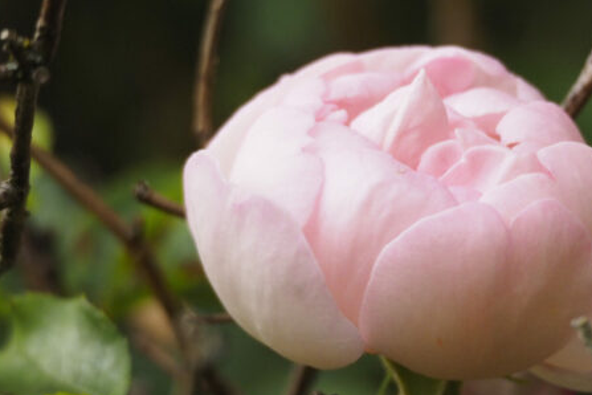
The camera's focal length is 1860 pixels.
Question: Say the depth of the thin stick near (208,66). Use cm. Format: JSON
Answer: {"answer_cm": 36.8}

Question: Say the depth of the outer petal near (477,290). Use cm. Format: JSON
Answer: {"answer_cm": 27.9}

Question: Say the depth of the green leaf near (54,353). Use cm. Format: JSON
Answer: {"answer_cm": 34.3}

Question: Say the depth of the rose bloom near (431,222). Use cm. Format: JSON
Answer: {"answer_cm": 27.7}

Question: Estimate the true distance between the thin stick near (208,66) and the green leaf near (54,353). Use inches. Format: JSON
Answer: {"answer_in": 2.5}

